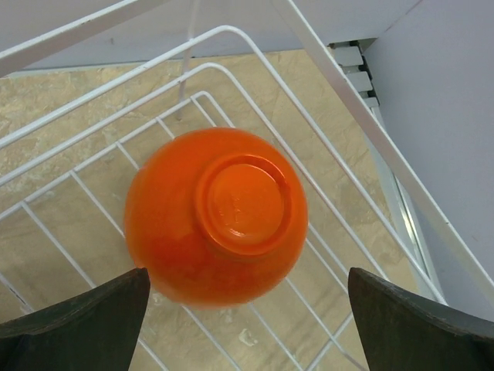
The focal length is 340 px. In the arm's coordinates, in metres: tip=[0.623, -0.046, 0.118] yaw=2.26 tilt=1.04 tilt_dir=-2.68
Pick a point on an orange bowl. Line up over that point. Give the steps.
Orange bowl: pixel (217, 223)
Going straight down, the gripper lands at: (242, 272)
Offset right in the picture: about -0.015 m
Offset up in the picture: about 0.020 m
Picture right, in the arm's axes = (cos(yaw), sin(yaw)) = (cos(2.26), sin(2.26)) = (-0.636, 0.772)
Picture up, in the arm's axes = (-sin(yaw), cos(yaw)) = (-0.772, -0.636)
Move = offset right * picture right + offset up * picture up = -0.015 * (-0.636, 0.772) + 0.020 * (-0.772, -0.636) = (-0.006, -0.024) m
New position = tip + move = (0.623, -0.046) + (-0.006, -0.024) = (0.617, -0.070) m
Distance to move = sqrt((-0.006)^2 + (-0.024)^2) = 0.025 m
Lined up before moving (within 0.02 m)? 0.025 >= 0.02, so no
